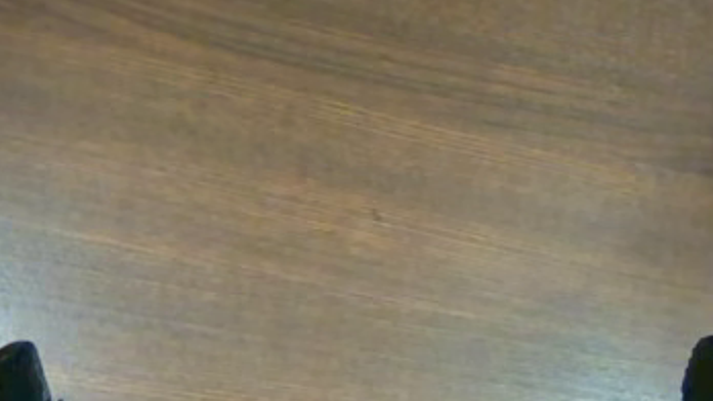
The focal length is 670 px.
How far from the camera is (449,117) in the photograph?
0.34 m

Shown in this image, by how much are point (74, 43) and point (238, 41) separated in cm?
7.9

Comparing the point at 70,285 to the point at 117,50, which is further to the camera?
the point at 70,285

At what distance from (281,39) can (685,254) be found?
9.62 inches

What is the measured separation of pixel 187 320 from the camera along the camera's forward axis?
1.149 feet

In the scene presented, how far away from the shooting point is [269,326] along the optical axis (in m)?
0.35

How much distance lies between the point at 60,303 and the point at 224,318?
0.08 metres

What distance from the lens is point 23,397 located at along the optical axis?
0.09m

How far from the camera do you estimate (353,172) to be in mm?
340

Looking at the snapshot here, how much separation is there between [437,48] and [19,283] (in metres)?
0.24

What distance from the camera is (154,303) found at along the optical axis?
1.140ft

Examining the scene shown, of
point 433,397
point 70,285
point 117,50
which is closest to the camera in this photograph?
point 117,50

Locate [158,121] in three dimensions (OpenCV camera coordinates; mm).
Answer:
(-97, -39, 329)

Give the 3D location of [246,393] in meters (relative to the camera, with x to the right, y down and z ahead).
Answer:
(-0.057, 0.100, 0.360)

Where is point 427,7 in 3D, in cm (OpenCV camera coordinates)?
(3.5, -9.7, 32.6)

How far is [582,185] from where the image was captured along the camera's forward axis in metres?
0.35

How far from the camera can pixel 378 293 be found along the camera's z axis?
0.35 metres

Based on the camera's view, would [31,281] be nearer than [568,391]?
Yes

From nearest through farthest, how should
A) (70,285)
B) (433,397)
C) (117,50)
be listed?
(117,50), (70,285), (433,397)

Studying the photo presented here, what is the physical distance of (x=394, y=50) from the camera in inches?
12.95

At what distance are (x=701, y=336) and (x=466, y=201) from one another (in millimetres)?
156

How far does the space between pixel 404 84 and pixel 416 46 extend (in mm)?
20
